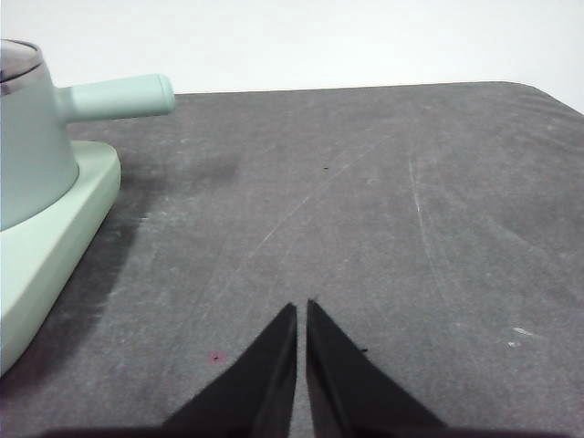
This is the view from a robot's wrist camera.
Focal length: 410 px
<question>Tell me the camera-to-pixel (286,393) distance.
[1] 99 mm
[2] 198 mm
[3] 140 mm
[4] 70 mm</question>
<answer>[1]</answer>
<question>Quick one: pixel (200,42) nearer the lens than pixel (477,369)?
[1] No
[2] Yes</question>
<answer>[1]</answer>
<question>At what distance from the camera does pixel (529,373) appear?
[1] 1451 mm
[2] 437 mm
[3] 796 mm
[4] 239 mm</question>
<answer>[4]</answer>
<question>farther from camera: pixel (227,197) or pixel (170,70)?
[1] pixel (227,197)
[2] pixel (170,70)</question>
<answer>[2]</answer>
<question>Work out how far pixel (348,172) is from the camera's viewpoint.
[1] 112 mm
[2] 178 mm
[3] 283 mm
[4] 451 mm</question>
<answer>[4]</answer>
